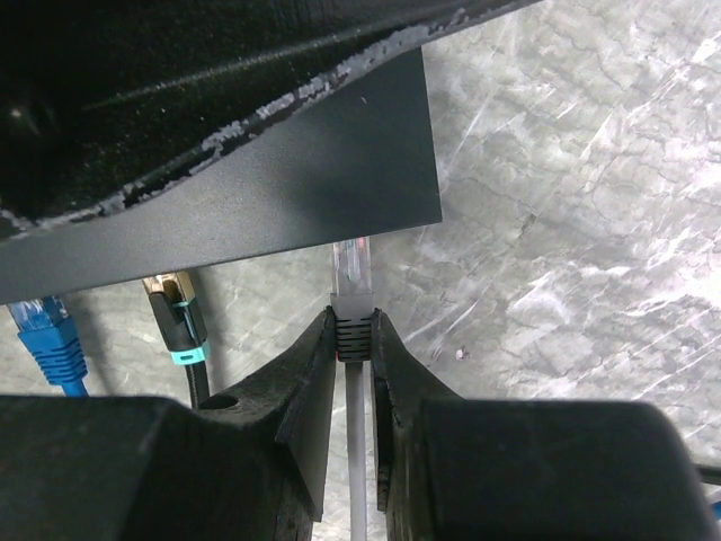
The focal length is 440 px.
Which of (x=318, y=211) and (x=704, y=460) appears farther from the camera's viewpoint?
(x=704, y=460)

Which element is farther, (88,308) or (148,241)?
(88,308)

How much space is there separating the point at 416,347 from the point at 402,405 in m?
0.097

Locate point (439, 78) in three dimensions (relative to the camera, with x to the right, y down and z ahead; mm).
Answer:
(22, -59, 137)

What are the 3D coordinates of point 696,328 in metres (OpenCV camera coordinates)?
(0.130, 0.024, 0.174)

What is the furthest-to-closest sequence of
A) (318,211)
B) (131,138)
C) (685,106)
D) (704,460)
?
(704,460) > (685,106) > (318,211) > (131,138)

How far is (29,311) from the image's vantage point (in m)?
0.138

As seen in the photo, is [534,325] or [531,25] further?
[534,325]

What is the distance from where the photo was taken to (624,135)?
146 mm

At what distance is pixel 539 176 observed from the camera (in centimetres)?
14.9

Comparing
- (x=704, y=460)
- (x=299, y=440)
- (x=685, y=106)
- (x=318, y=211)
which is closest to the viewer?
(x=299, y=440)

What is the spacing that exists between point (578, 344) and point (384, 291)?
0.080 m

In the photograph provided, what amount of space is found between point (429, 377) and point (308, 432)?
0.086ft

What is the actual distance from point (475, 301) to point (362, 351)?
0.165 ft

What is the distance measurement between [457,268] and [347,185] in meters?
0.059

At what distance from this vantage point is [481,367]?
0.174 metres

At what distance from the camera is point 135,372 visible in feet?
0.546

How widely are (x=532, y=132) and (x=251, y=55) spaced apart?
11.4 centimetres

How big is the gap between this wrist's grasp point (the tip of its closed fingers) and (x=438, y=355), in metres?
0.042

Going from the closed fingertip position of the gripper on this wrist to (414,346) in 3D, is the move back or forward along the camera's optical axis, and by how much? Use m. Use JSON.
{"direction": "forward", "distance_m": 0.020}

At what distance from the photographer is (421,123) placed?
0.117 m

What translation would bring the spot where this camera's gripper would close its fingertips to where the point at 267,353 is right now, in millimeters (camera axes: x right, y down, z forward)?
(-33, 14, 18)

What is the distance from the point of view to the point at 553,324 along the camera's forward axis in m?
0.169

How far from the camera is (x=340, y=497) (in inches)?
7.62

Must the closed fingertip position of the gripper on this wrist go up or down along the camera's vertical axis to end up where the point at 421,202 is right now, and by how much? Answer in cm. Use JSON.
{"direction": "up", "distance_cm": 3.6}

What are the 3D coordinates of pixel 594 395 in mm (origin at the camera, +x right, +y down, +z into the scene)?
(93, 53, 182)

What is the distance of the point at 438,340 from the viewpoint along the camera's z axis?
16.9cm
